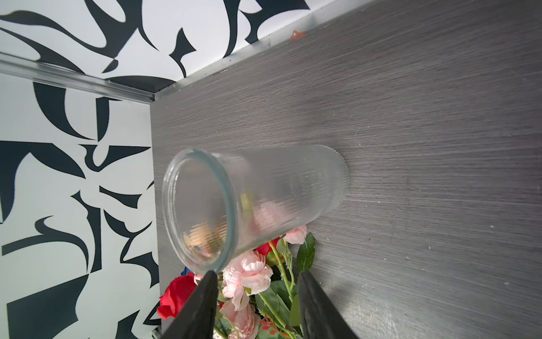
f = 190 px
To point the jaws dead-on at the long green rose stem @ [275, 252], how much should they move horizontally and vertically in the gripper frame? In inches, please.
right 1.0 inches and down 5.0 inches
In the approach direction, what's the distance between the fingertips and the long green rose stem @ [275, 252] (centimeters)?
approximately 12.8 centimeters
